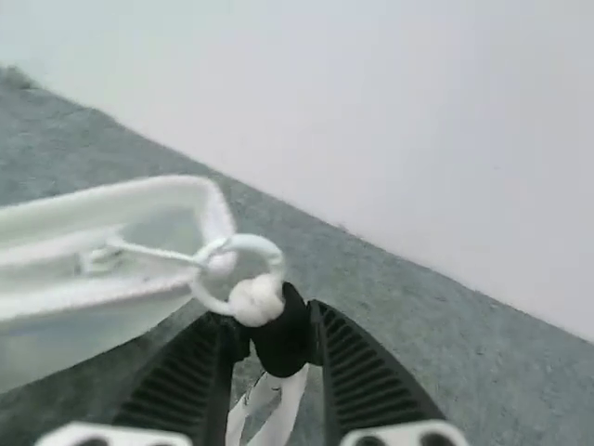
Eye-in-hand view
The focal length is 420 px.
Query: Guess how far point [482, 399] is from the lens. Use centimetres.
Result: Approximately 33.5 cm.
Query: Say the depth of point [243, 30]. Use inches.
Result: Looks like 14.4 in.
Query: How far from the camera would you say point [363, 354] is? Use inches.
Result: 3.9 in, roughly.
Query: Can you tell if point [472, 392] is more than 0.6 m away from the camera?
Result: no
